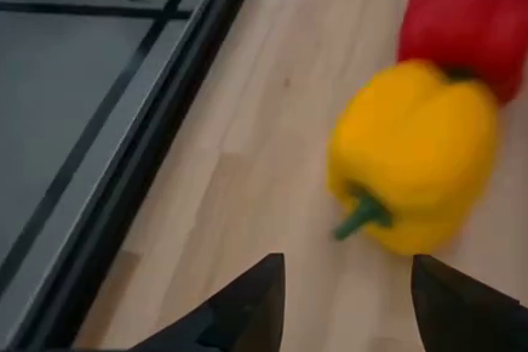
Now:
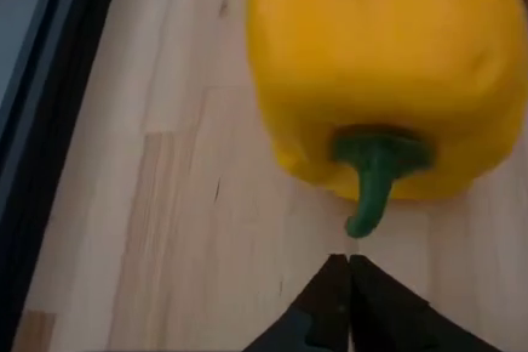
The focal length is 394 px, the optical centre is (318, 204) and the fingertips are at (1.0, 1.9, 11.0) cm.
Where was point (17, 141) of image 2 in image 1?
[138, 145]
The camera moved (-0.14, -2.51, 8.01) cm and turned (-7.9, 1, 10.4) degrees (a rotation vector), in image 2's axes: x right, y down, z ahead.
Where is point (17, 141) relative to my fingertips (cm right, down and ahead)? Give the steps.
Match in image 1: (138, 145)
Lens distortion: small
With the camera's turn undone = (138, 145) rotated by (7.9, -1, -10.4) degrees = (112, 123)
Disparity in x = 112 − 17 = 95 px
Pixels from centre = 112 − 318 = -206 px
Depth = (focal length × move right − pixels from centre × move ahead) ÷ disparity = (394 × (-0.14) − (-206) × 8.01) ÷ 95 = (-55.16 − (-1650.06)) ÷ 95 = 1594.9 ÷ 95 = 16.8 cm
Right of the camera ≈ -13.1 cm
Down from the camera ≈ -2.7 cm
Offset = (right, down, depth) − fingertips = (-13.1, -2.7, 16.8) − (1.0, 1.9, 11.0) = (-14.1, -4.6, 5.8) cm
Would closing now pinch that exact spot? no
